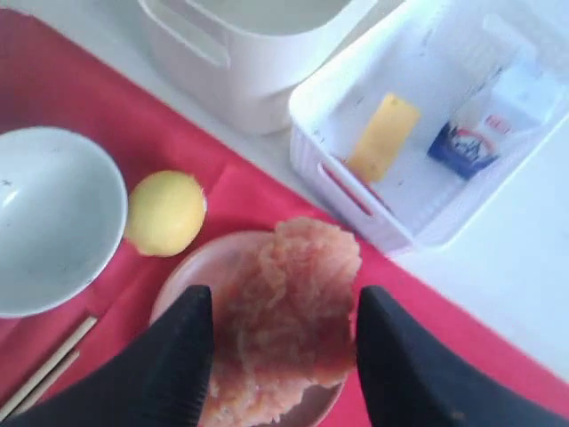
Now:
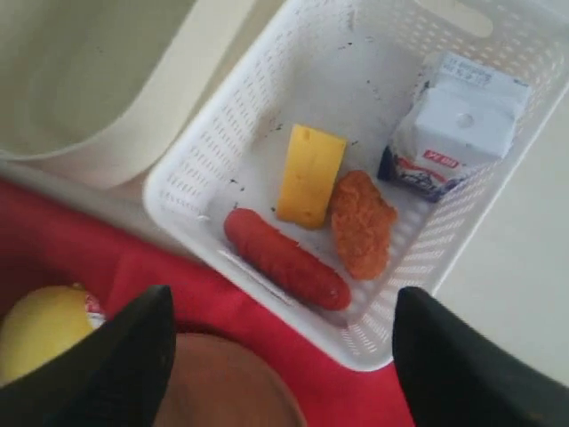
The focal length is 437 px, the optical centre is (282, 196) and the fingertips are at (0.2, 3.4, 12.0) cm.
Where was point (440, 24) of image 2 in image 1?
[495, 47]
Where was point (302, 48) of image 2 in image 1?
[395, 44]
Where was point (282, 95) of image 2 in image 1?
[370, 75]
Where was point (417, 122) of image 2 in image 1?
[492, 90]
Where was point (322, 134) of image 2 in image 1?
[405, 103]
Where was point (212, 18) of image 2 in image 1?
out of view
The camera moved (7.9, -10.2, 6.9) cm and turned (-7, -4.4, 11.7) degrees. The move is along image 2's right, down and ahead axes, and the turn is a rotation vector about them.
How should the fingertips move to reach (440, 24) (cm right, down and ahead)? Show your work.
In image 1: (495, 47)
Lens distortion: small
Corrected for the turn = (495, 47) rotated by (7, 4.4, -11.7) degrees = (508, -72)
Shift in y = -72 - 24 = -96 px
Pixels from centre = -72 - 196 = -268 px
Depth = (focal length * move down - pixels from centre * move ahead) / shift = (437 * (-10.2) - (-268) * 6.9) / (-96) = (-4457.4 - (-1849.2)) / (-96) = -2608.2 / (-96) = 27.2 cm
Right of the camera: about 9.7 cm
Down from the camera: about -10.6 cm
From the fingertips = (right, down, depth) - fingertips = (9.7, -10.6, 27.2) - (0.2, 3.4, 12.0) = (9.5, -14.0, 15.2) cm
Would the fingertips close on that exact spot? no
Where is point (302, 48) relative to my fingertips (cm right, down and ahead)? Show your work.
In image 1: (395, 44)
Lens distortion: small
Corrected for the turn = (395, 44) rotated by (7, 4.4, -11.7) degrees = (397, -48)
Shift in y = -48 - 48 = -96 px
Pixels from centre = -48 - 196 = -244 px
Depth = (focal length * move down - pixels from centre * move ahead) / shift = (437 * (-10.2) - (-244) * 6.9) / (-96) = (-4457.4 - (-1683.6)) / (-96) = -2773.8 / (-96) = 28.9 cm
Right of the camera = (x - centre x) * depth / focal length = (302 - 282) * 28.9 / 437 = 1.3 cm
Down from the camera = (y - centre y) * depth / focal length = (48 - 196) * 28.9 / 437 = -9.8 cm
From the fingertips = (right, down, depth) - fingertips = (1.3, -9.8, 28.9) - (0.2, 3.4, 12.0) = (1.1, -13.2, 16.9) cm
Would the fingertips close on that exact spot? no
